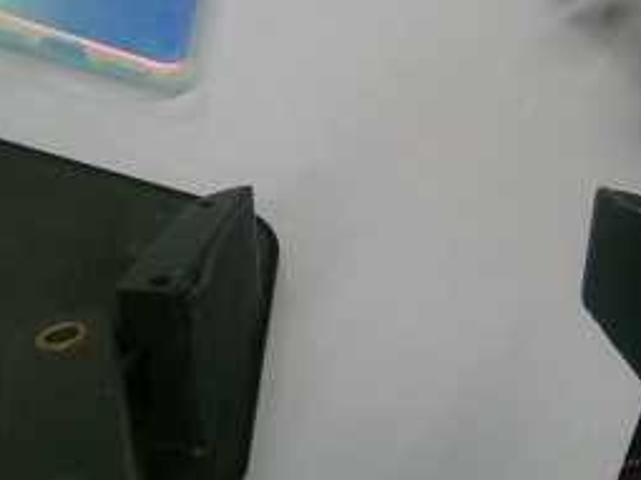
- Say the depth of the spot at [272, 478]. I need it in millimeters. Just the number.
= 140
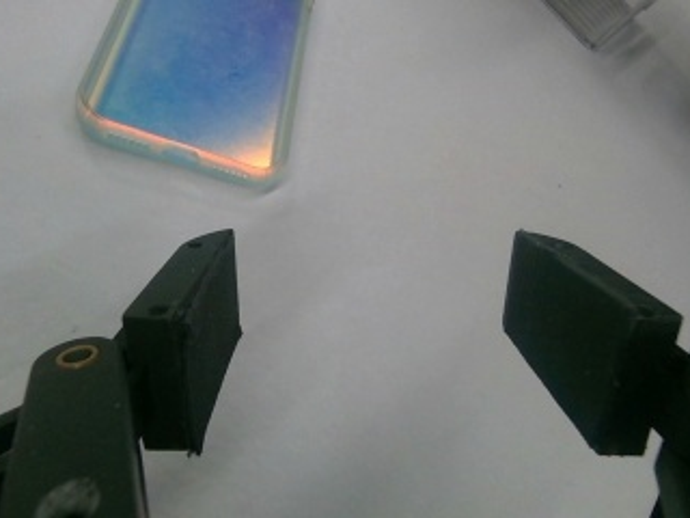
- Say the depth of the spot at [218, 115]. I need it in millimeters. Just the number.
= 180
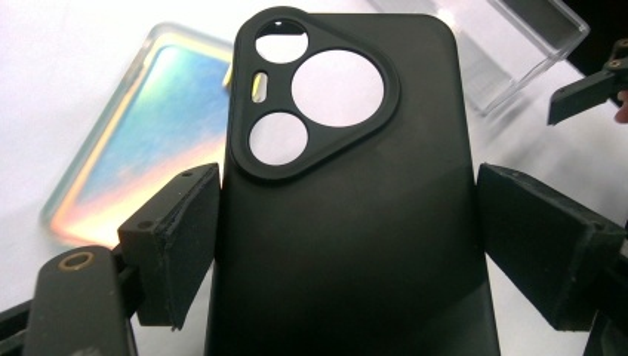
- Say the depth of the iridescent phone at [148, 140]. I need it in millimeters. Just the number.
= 175
